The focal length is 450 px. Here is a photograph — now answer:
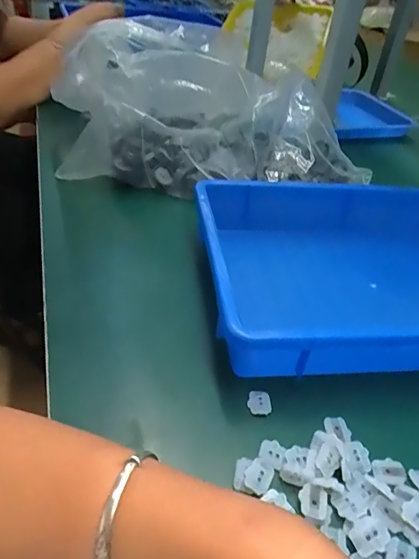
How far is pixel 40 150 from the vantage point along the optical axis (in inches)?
28.13

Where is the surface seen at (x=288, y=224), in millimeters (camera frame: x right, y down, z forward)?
(97, -68, 555)

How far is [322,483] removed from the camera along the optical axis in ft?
0.958

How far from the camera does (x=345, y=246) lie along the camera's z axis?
59.7 centimetres

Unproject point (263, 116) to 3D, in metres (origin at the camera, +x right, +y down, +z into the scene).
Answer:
(0.071, -0.215, 0.590)

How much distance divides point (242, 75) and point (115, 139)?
0.643 feet

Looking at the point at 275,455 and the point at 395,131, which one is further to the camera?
the point at 395,131

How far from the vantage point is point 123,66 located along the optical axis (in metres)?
0.616

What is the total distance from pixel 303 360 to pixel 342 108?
0.823 meters

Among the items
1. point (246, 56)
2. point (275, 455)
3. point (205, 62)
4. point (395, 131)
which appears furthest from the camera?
point (246, 56)

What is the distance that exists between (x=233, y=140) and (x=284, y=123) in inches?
2.96

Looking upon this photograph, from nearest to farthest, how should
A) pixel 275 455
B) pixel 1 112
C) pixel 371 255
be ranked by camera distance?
pixel 275 455 → pixel 371 255 → pixel 1 112

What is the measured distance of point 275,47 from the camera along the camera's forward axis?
1.225 meters

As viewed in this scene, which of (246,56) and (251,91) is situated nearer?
(251,91)

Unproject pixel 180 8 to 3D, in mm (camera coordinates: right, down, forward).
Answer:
(-142, -1346, 2227)

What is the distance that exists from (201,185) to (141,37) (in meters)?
0.280

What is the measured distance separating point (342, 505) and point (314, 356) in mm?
103

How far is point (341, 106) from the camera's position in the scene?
1002mm

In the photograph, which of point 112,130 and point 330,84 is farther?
point 330,84

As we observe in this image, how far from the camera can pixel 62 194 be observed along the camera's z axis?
60.7 centimetres

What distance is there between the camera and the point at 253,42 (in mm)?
960

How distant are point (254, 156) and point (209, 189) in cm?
9.8

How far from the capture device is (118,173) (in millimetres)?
605
